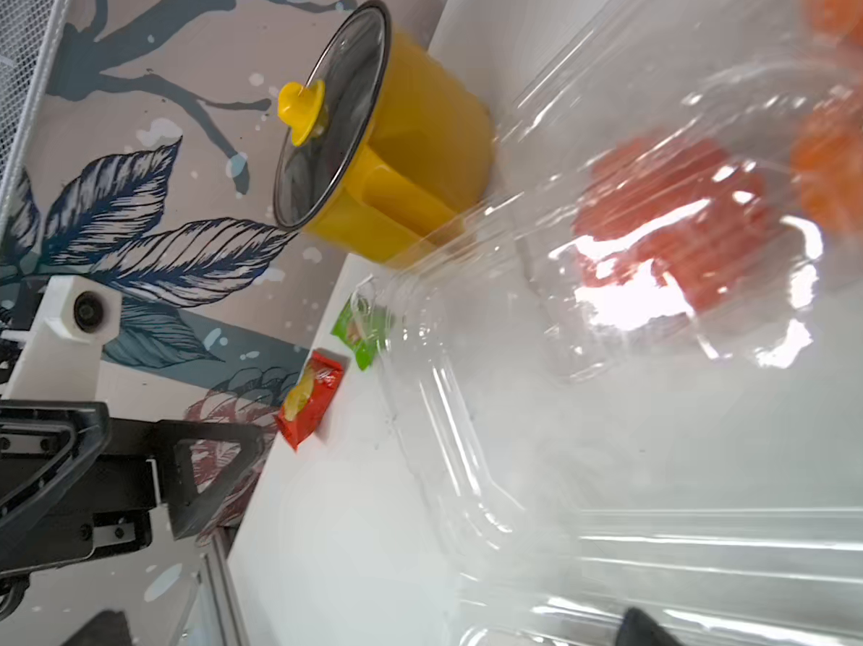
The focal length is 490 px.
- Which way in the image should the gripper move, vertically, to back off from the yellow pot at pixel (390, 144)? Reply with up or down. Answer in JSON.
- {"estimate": "down"}
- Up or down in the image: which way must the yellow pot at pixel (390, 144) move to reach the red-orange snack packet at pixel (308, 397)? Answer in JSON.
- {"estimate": "down"}
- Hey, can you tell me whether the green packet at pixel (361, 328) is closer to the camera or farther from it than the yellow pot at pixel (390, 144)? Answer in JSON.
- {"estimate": "farther"}
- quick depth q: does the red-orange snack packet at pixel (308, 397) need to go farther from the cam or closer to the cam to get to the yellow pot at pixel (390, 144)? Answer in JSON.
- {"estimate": "closer"}
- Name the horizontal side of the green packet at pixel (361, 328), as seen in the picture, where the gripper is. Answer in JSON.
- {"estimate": "right"}
